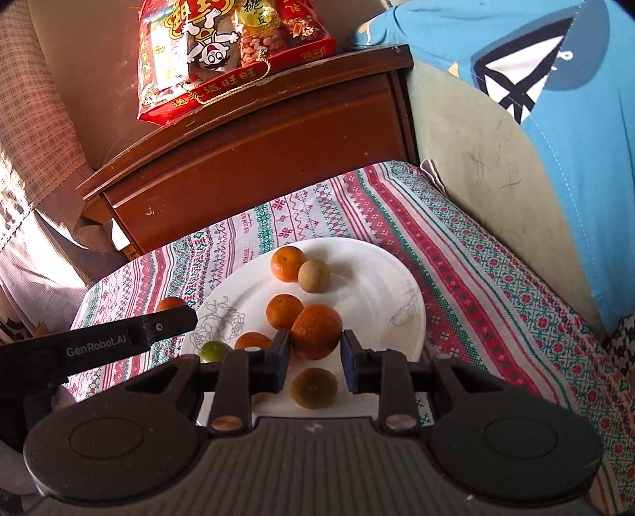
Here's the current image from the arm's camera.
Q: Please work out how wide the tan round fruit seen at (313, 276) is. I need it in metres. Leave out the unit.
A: 0.027
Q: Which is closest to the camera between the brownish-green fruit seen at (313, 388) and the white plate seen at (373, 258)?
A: brownish-green fruit
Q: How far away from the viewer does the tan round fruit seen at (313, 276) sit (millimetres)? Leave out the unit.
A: 242
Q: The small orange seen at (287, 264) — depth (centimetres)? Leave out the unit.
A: 26.0
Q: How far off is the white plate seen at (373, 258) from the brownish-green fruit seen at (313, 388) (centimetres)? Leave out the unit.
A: 12.9
